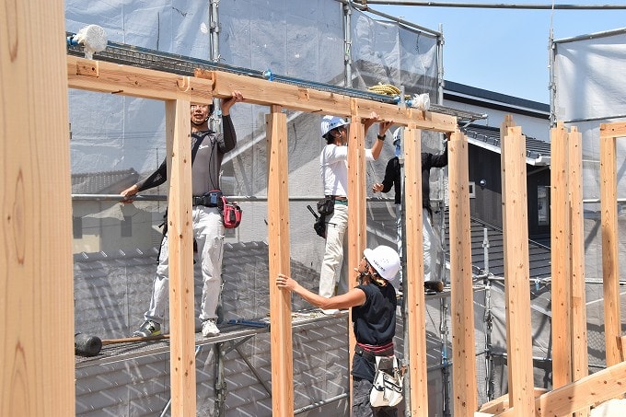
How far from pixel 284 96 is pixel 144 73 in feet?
3.91

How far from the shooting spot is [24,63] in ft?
3.53

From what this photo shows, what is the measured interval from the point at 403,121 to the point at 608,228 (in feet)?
9.59

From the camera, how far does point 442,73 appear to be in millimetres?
9602

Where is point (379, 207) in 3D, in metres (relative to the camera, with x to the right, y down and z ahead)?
(0.79, -0.01, 8.55)

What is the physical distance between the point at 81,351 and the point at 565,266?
4258mm

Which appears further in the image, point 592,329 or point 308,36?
point 592,329

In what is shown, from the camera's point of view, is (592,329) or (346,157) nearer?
(346,157)

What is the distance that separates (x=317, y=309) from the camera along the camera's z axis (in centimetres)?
676

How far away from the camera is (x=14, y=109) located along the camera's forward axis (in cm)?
106

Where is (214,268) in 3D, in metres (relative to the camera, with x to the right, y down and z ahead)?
(-0.69, 0.42, 5.07)

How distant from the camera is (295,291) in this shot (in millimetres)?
4539

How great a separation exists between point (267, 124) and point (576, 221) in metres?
3.51

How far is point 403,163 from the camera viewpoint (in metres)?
5.83

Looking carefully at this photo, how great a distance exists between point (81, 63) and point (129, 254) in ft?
8.00

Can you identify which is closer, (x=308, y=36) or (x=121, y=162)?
(x=121, y=162)

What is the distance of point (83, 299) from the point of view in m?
5.21

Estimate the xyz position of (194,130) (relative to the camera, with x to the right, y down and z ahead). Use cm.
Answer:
(-85, -56, 515)

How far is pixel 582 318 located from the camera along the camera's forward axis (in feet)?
21.9

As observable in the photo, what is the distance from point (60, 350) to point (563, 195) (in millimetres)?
5938

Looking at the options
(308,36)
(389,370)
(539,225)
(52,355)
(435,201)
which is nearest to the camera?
(52,355)

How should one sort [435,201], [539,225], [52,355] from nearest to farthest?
[52,355] → [435,201] → [539,225]

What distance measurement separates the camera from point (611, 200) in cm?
730
